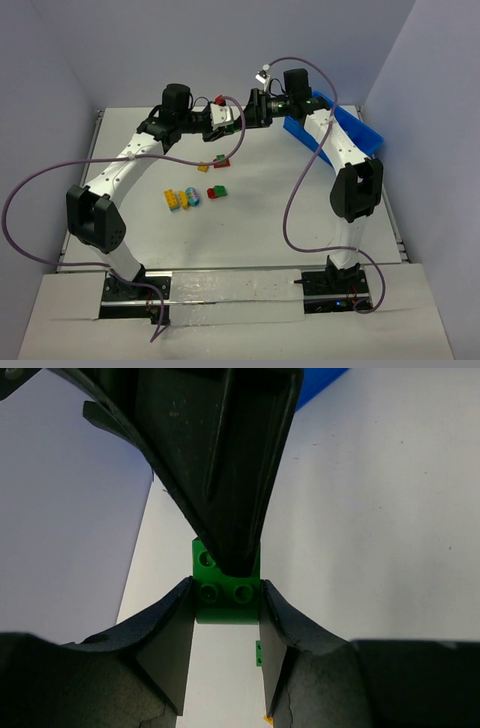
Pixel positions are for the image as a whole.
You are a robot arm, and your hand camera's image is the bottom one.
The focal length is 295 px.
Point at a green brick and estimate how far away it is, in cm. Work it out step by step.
Position in the image: (225, 610)
Edge pixels: (195, 581), (259, 581)
Apparent span = 259 − 195 = 64 px
Actual span ≈ 3.0 cm
Depth = focal length × actual span ÷ apparent span = 295 × 3.0 ÷ 64 = 13.8 cm
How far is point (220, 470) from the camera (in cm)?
10.9
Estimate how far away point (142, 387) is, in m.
0.101
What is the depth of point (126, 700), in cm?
6.2
